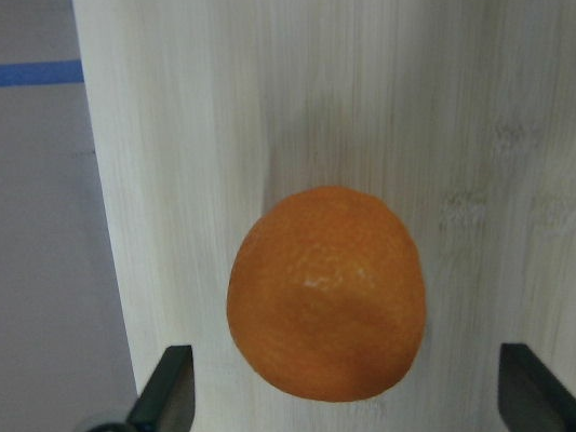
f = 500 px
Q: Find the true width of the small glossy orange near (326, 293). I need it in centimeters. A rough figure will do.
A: Around 6 cm across.
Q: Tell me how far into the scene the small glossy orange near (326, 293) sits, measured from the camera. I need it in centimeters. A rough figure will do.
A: 13 cm or so.
